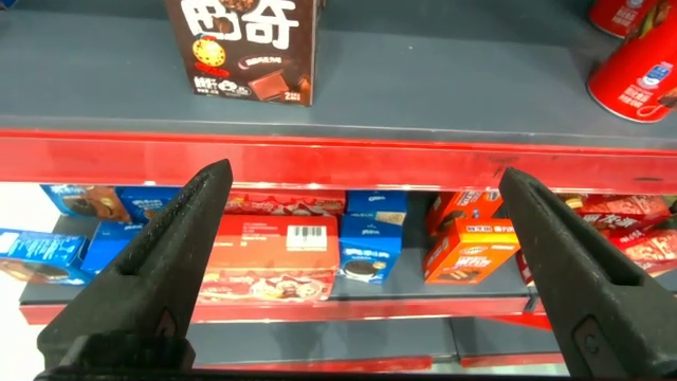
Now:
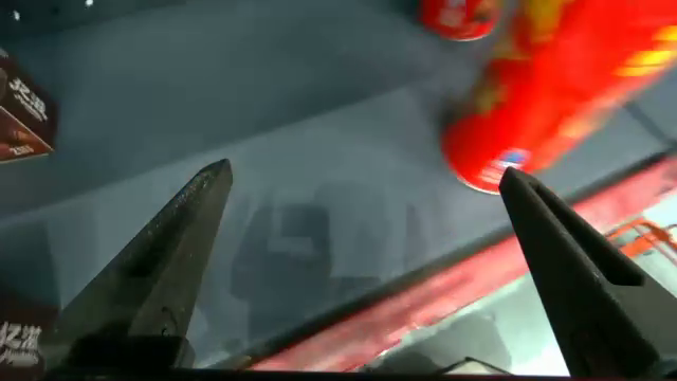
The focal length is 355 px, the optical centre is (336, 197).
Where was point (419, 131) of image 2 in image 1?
[570, 71]
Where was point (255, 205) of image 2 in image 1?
[444, 69]
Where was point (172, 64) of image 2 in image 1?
out of view
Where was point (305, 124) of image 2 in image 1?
[485, 43]
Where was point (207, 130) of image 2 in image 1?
[418, 27]
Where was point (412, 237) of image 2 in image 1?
[553, 119]
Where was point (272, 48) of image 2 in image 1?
[469, 1]
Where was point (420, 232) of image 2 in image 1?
[560, 119]
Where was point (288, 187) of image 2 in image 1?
[468, 68]
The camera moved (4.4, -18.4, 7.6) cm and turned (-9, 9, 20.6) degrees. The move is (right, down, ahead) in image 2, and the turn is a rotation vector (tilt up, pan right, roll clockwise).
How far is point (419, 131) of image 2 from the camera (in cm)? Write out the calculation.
Same point in image 1: (570, 71)
Lens distortion: small
Without the rotation = (570, 71) rotated by (9, -9, -20.6) degrees = (447, -50)
Shift in y = -50 - 131 = -181 px
Pixels from centre = -50 - 197 = -247 px
Depth = (focal length · move down - pixels from centre · move ahead) / shift = (355 · (-18.4) - (-247) · 7.6) / (-181) = (-6532 - (-1877.2)) / (-181) = -4654.8 / (-181) = 25.7 cm
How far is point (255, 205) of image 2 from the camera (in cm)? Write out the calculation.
Same point in image 1: (444, 69)
Lens distortion: small
Without the rotation = (444, 69) rotated by (9, -9, -20.6) degrees = (328, -15)
Shift in y = -15 - 205 = -220 px
Pixels from centre = -15 - 197 = -212 px
Depth = (focal length · move down - pixels from centre · move ahead) / shift = (355 · (-18.4) - (-212) · 7.6) / (-220) = (-6532 - (-1611.2)) / (-220) = -4920.8 / (-220) = 22.4 cm
